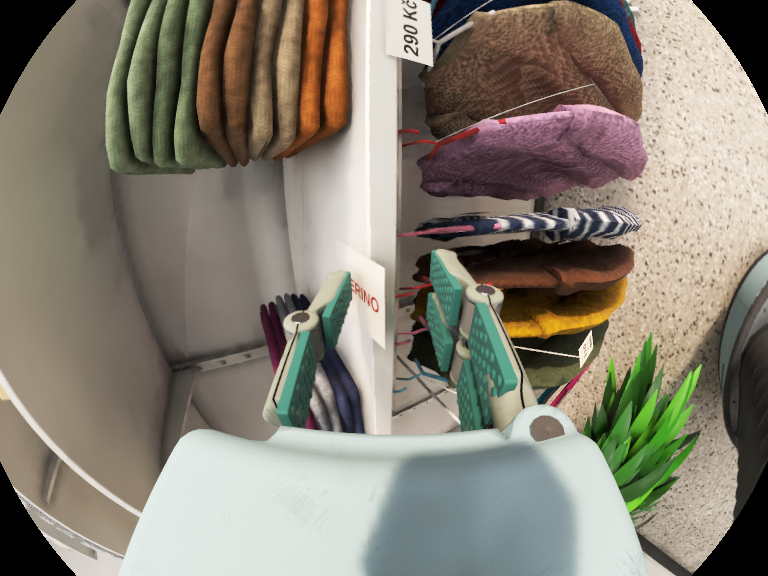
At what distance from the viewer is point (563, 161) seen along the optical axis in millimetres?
239

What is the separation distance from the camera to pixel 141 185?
24.8 centimetres

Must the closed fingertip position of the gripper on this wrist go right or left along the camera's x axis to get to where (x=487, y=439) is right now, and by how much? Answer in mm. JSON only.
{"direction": "right", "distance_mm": 16}

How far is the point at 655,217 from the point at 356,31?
871 millimetres

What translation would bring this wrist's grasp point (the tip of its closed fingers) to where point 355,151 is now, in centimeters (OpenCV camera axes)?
(-1.8, -7.8, -1.0)

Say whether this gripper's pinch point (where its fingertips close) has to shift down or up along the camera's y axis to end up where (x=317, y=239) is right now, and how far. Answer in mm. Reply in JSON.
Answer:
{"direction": "up", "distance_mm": 51}

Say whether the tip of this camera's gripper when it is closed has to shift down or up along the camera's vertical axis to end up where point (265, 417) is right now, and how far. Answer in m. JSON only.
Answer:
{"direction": "down", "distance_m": 0.032}

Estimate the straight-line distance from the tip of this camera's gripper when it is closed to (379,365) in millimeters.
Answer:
63

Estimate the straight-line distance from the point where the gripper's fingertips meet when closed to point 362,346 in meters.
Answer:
0.061

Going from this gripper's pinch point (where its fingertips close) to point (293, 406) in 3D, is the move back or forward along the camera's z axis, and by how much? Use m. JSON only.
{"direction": "back", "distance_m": 0.069}

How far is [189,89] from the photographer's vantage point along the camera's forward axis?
0.070 meters

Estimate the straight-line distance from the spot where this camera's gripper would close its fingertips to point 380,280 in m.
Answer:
0.012

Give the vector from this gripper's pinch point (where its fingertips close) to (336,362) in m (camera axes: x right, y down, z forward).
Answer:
(-0.049, 0.065, 0.105)

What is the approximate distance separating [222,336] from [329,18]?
504 millimetres

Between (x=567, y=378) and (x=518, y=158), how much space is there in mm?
284

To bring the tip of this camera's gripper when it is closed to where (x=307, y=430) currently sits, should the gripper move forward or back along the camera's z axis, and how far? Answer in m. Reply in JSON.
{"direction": "back", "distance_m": 0.089}

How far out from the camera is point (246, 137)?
4.41 inches

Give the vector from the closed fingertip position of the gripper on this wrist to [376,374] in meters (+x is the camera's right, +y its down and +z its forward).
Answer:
(-0.009, 0.055, 0.044)

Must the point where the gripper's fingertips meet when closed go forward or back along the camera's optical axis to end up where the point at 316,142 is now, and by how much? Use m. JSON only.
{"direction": "forward", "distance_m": 0.031}

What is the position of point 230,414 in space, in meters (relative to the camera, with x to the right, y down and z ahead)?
(-0.374, 0.308, 0.487)
